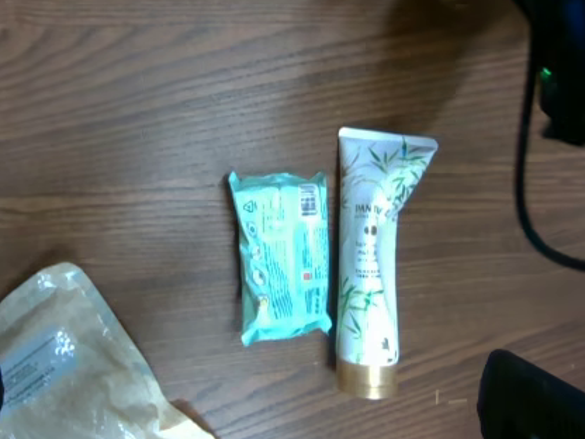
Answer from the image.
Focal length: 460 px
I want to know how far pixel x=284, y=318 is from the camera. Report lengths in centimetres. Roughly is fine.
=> 35
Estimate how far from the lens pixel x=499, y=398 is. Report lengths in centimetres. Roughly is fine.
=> 9
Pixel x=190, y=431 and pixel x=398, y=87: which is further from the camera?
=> pixel x=398, y=87
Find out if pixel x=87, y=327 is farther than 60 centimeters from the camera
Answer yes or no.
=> No
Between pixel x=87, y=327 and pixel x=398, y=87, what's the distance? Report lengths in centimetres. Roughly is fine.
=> 32
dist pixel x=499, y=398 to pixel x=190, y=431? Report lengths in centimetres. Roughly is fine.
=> 31
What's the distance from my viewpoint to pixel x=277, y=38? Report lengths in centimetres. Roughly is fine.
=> 37
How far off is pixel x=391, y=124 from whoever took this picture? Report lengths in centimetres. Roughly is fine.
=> 41
